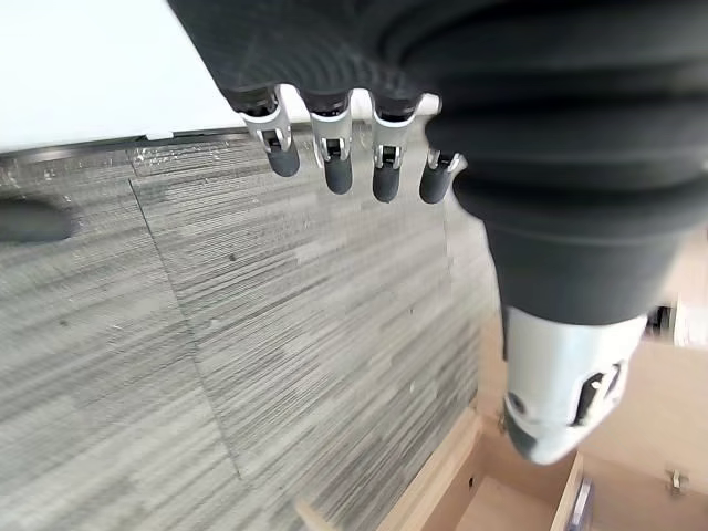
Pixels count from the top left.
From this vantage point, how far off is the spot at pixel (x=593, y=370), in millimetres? 64
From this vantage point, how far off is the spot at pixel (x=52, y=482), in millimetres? 482
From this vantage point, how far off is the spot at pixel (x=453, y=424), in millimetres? 1307
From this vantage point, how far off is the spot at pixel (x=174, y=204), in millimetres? 570
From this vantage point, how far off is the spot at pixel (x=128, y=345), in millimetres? 537
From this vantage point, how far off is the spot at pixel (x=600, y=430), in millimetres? 1114
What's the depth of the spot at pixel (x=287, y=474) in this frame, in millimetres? 770
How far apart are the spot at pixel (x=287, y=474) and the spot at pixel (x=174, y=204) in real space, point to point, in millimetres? 607
